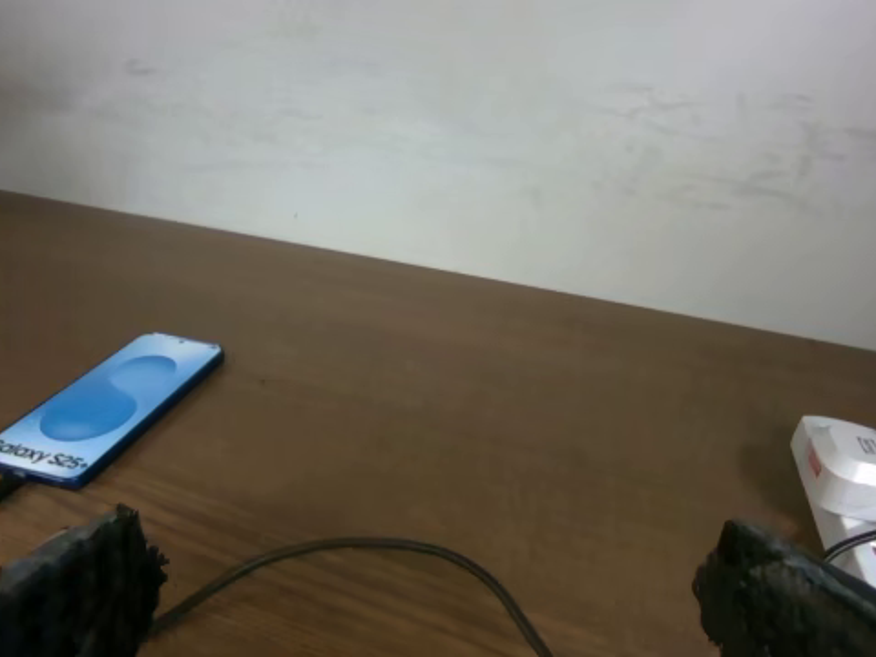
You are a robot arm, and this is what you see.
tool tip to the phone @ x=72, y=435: 35 cm
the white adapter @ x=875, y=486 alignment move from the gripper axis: 23 cm right / 13 cm down
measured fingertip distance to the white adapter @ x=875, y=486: 32 cm
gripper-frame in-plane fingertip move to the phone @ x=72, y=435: 22 cm left / 14 cm down
